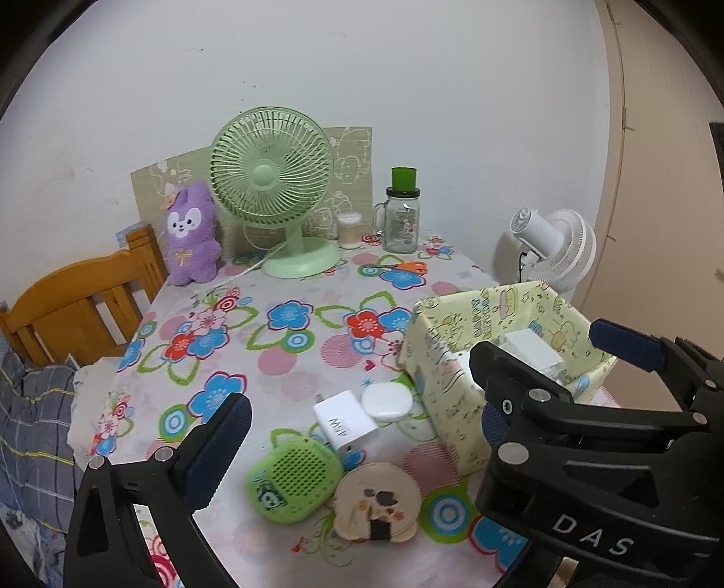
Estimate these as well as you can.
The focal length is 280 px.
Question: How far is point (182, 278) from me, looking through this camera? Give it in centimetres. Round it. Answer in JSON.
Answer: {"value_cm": 51}

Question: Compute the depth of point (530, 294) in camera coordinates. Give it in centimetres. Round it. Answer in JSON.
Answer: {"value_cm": 31}

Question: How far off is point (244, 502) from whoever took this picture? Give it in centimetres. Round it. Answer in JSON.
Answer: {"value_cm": 20}

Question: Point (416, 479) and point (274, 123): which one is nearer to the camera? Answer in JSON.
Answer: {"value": "point (416, 479)"}

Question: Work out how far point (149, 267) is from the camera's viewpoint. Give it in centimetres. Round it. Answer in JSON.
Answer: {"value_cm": 52}

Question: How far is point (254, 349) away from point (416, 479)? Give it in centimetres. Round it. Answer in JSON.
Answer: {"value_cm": 27}

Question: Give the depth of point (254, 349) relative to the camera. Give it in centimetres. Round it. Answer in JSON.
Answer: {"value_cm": 36}

